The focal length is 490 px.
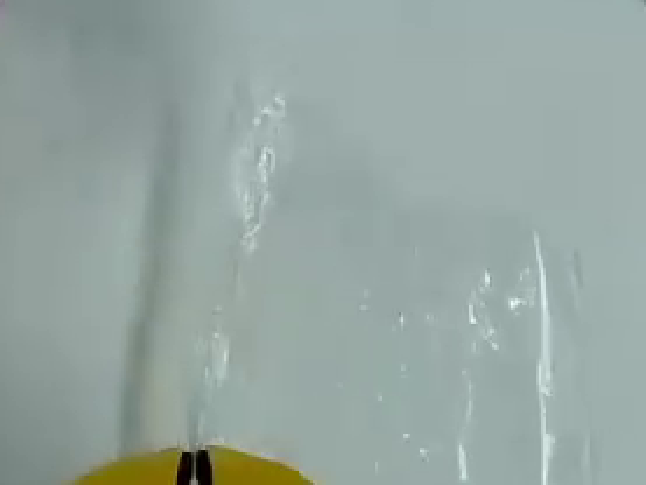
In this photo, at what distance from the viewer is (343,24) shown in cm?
29.6

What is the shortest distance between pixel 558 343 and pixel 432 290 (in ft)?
0.310

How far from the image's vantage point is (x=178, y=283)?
18.0 cm

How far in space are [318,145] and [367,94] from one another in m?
0.057

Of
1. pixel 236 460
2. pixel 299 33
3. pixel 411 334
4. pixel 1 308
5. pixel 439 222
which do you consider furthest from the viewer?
pixel 299 33

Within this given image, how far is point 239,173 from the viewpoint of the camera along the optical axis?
0.212 meters

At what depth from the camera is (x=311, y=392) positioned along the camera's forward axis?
184 mm

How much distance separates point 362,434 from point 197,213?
0.367 ft

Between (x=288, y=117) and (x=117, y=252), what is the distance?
0.361 ft

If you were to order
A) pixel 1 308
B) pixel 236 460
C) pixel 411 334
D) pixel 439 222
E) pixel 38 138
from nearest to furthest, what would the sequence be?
pixel 236 460 → pixel 1 308 → pixel 38 138 → pixel 411 334 → pixel 439 222

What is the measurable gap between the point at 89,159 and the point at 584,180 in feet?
1.103

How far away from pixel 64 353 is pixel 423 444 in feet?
0.483

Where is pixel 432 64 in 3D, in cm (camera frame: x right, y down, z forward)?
(7.9, -11.7, 31.5)

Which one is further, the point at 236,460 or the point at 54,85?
the point at 54,85

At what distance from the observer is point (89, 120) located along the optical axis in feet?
0.630

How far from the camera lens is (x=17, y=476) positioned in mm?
126

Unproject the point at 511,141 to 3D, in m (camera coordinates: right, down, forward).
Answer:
(0.131, -0.064, 0.314)

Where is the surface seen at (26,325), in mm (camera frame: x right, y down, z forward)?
(-101, 31, 148)

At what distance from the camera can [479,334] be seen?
23.1 centimetres

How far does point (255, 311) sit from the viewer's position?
188mm

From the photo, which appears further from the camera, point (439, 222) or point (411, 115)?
point (411, 115)

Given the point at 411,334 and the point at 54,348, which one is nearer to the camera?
the point at 54,348

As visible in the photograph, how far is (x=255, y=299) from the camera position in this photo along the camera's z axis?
0.190m
